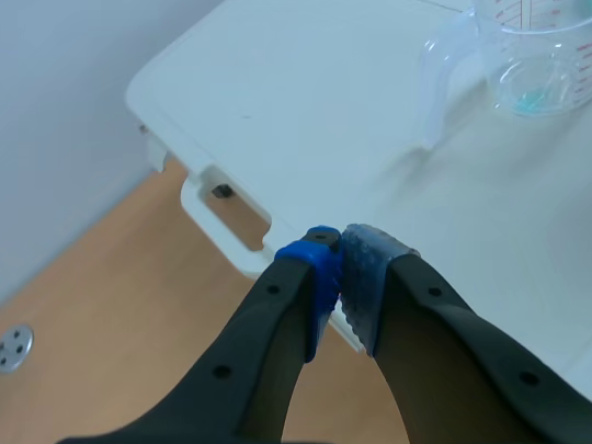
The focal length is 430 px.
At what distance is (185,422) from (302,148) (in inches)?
12.16

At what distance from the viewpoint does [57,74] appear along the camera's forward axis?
1.941 feet

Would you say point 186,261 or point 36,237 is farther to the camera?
point 36,237

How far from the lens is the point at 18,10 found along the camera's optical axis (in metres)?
0.53

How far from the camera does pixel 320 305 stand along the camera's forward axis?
0.372ft

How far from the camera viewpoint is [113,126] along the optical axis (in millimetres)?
679

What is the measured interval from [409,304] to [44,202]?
71.4 cm

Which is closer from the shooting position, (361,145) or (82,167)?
(361,145)

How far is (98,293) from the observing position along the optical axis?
2.134ft

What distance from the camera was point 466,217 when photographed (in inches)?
10.79

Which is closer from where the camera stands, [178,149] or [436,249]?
[436,249]

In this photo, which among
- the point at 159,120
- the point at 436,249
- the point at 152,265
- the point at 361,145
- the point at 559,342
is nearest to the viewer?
the point at 559,342

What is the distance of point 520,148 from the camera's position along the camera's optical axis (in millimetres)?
288

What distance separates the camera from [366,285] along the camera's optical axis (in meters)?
0.11

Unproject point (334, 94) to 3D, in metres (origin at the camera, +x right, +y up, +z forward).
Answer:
(0.034, 0.110, 0.376)

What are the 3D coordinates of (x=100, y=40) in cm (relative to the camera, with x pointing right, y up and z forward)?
(-27.2, 25.4, 60.4)

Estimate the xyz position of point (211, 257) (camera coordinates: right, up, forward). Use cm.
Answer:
(-12.0, -5.0, 61.4)

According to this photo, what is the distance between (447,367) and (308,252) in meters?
0.04

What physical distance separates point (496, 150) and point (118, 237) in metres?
0.59

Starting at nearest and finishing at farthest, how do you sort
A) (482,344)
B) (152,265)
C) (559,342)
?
(482,344) < (559,342) < (152,265)

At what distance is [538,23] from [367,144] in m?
0.17

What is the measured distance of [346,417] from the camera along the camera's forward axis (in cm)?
45.3
